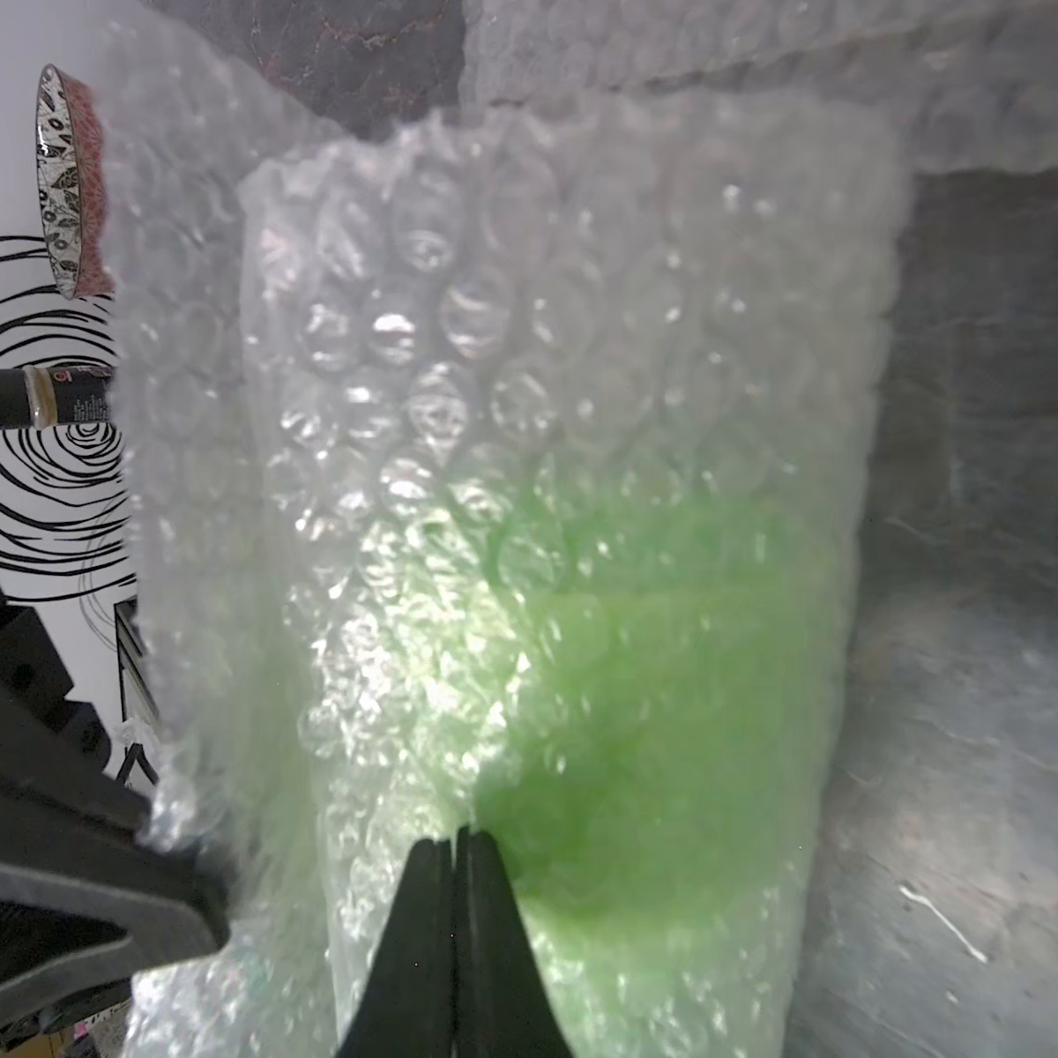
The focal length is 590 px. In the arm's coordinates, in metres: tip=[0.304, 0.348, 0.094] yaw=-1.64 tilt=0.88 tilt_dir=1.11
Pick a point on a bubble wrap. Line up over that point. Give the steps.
Bubble wrap: at (1010, 82)
Going straight down, the gripper lands at: (700, 705)
Error right in the image ≈ 0.044 m
Error up in the image ≈ 0.115 m
Image right, in the arm's axes = (cos(yaw), sin(yaw)) = (cos(-1.64), sin(-1.64)) = (-0.069, -0.998)
Image up, in the arm's axes = (-sin(yaw), cos(yaw)) = (0.998, -0.069)
Move = error right · image right + error up · image up = 0.044 · (-0.069, -0.998) + 0.115 · (0.998, -0.069) = (0.112, -0.052) m
New position = tip + move = (0.304, 0.348) + (0.112, -0.052) = (0.416, 0.296) m
Length of the move = √(0.112² + (-0.052)²) = 0.123 m
Lined up to begin with (within 0.02 m)? 0.123 ≥ 0.02, so no
